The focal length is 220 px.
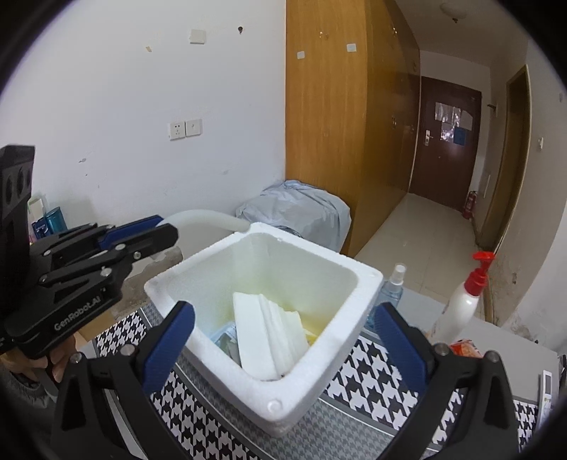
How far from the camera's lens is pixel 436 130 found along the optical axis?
7.893 ft

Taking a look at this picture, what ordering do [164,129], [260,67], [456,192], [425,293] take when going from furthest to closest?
[456,192] > [425,293] > [260,67] > [164,129]

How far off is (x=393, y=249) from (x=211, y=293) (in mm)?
1910

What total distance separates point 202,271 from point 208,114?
104.0cm

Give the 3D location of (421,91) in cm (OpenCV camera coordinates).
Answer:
(213.6, -232.1, 224.0)

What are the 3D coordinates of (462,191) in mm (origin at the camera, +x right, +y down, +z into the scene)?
(2833, -777, 2491)

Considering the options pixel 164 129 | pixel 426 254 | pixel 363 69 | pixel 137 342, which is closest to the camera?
pixel 137 342

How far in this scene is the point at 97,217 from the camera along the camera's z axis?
0.695 meters

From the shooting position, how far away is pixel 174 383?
0.763 feet

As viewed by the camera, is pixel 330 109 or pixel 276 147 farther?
pixel 276 147

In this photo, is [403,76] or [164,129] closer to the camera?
[164,129]

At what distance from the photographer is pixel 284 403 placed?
102mm

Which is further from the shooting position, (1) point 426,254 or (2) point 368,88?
(1) point 426,254

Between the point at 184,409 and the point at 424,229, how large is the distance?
2.639 m

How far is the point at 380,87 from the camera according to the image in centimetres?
105.0

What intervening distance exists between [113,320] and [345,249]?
1.553 meters

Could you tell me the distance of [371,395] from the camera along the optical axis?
8.71 inches

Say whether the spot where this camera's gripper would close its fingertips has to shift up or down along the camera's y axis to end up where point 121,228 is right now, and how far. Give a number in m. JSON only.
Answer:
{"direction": "up", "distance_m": 0.046}

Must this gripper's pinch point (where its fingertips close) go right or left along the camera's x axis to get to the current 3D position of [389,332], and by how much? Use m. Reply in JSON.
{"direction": "right", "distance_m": 0.049}

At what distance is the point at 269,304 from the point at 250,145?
1200 millimetres

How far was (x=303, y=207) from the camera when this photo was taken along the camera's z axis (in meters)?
1.267

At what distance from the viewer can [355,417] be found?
0.197 metres

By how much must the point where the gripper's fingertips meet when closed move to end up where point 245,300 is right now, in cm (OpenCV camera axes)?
(-4.7, 3.6, 12.3)

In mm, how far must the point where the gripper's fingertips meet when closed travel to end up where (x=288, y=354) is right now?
112

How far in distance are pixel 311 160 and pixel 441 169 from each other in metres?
2.673

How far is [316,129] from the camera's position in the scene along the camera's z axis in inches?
49.44

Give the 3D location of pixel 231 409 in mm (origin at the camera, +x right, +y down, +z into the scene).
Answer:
(-67, 218, 211)
